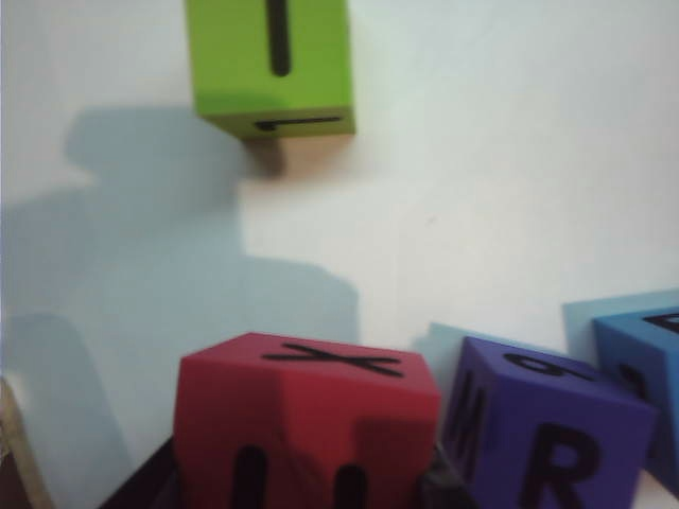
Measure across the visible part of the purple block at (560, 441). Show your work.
Real size ~ 6.9 cm
Edges: (448, 416), (644, 460)
Size in the image = sqrt((644 - 448)**2 + (460 - 416)**2) = 201 px
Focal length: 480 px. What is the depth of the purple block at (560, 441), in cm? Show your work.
Depth = focal length * real size / size in the image = 480 * 6.9 / 201 = 16.5 cm
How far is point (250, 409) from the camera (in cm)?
8.1
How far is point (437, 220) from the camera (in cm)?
19.8
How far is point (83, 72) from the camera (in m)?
0.201
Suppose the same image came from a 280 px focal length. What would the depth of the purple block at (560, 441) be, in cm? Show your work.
Depth = focal length * real size / size in the image = 280 * 6.9 / 201 = 9.6 cm
